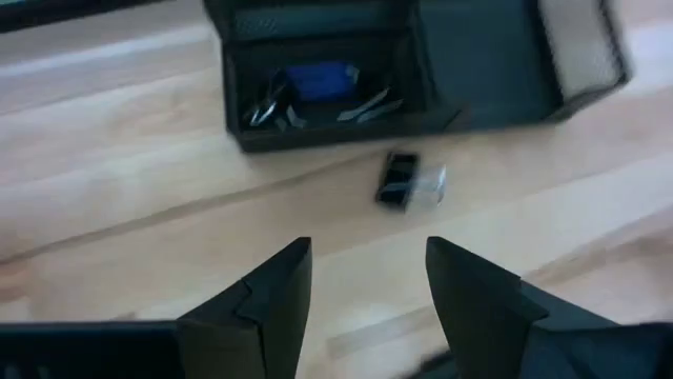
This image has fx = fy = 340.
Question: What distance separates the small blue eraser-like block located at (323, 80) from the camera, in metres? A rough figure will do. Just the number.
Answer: 0.20

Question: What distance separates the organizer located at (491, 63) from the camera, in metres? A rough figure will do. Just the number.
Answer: 0.22

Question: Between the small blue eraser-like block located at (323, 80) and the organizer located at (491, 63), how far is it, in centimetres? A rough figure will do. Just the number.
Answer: 11

